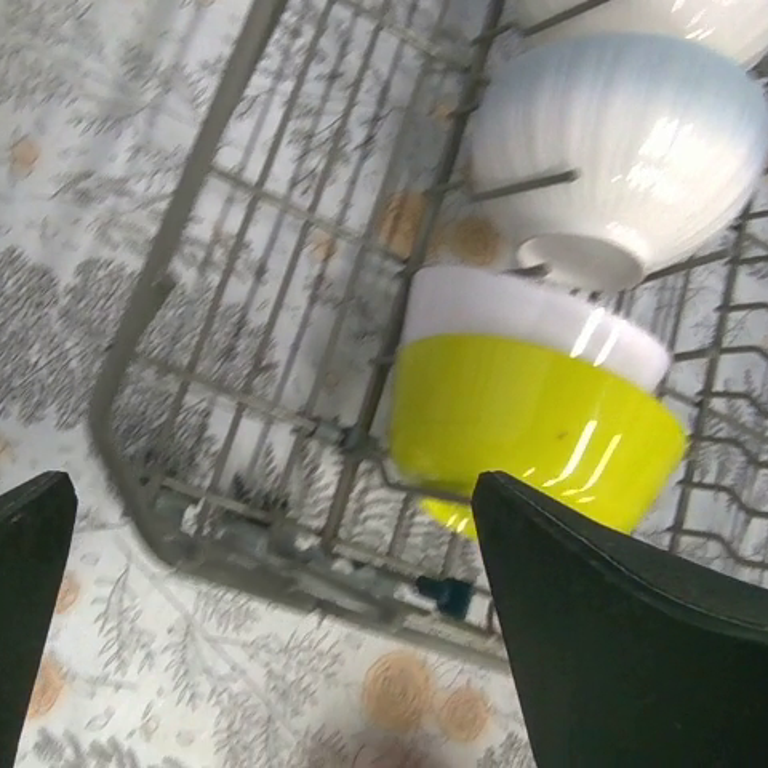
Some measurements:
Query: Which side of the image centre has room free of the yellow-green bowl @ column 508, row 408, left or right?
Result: Left.
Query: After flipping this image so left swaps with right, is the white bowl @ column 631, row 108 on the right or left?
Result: Left.
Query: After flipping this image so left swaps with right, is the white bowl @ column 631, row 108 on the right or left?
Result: Left.
